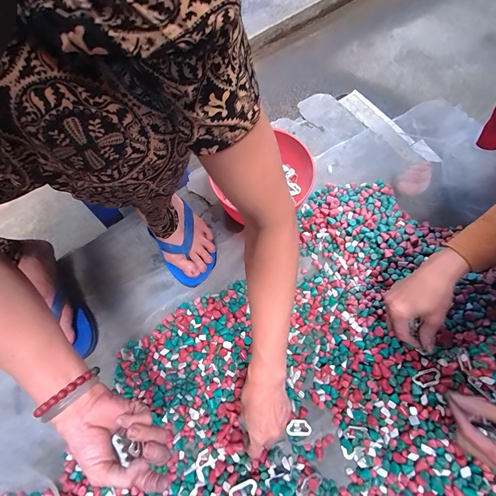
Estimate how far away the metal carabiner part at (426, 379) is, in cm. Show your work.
Edge pixels: (412, 381), (440, 373)
Real span: about 4.4 cm
Apparent span = sqrt((440 - 412)^2 + (381 - 373)^2) = 29 px
Focal length: about 270 px
Distance = focal length * real span / apparent span = 270 * 4.4 / 29 = 41.0 cm
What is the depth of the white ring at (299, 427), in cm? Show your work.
Edge pixels: (286, 428), (311, 428)
Real span: about 4.1 cm
Apparent span = 311 - 286 = 25 px
Distance = focal length * real span / apparent span = 270 * 4.1 / 25 = 44.3 cm
